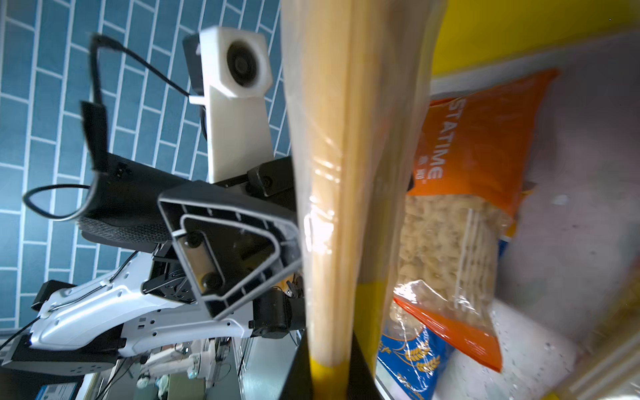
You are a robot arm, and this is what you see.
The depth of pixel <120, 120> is 507 millimetres.
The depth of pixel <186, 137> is 575 millimetres.
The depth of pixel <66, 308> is 237 millimetres.
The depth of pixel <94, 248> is 551 millimetres.
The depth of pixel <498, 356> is 183 millimetres.
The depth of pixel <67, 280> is 543 millimetres.
